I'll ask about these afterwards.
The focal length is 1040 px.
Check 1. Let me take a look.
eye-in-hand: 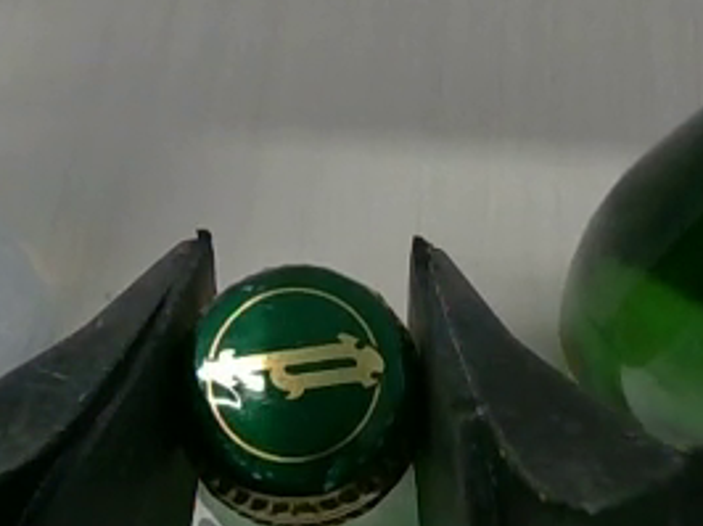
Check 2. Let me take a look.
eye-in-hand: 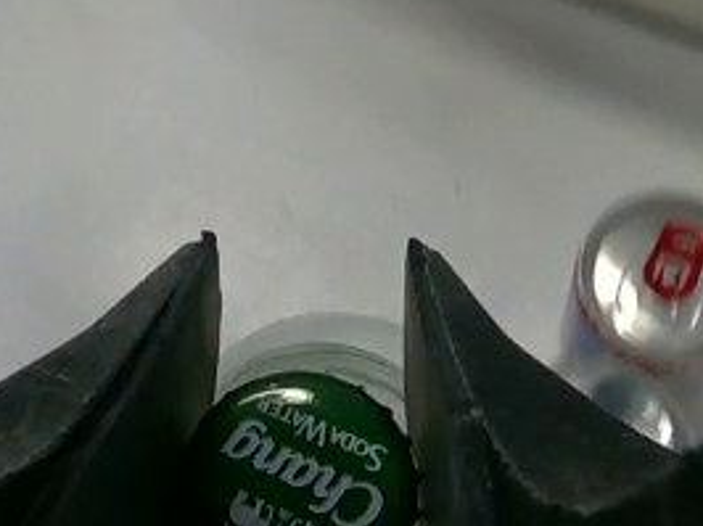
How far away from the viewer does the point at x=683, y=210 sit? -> 0.305 m
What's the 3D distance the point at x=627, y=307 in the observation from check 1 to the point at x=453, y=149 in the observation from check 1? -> 0.132 m
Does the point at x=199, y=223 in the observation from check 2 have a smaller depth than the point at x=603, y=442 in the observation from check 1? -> Nope
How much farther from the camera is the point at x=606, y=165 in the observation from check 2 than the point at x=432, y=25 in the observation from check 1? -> 0.086 m
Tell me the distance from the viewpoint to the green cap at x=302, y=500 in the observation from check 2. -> 0.112 m
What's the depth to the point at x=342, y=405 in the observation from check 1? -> 0.090 m
